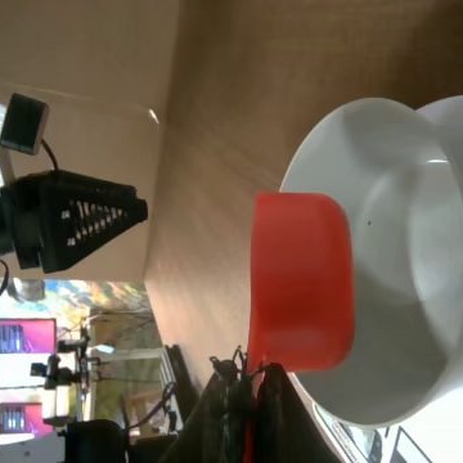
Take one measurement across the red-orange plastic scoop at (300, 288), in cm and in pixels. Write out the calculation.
True size ≈ 5.3 cm
Opposite edges: (300, 193), (300, 371)
Size in the image = 371 - 193 = 178 px
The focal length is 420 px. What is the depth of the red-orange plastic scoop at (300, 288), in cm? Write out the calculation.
Distance from the camera = focal length * true size / size in the image = 420 * 5.3 / 178 = 12.5 cm
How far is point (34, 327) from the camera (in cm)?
239.0
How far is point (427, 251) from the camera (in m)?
0.18
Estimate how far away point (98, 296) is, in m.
2.49
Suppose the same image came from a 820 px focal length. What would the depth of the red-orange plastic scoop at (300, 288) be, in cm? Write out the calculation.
Distance from the camera = focal length * true size / size in the image = 820 * 5.3 / 178 = 24.4 cm
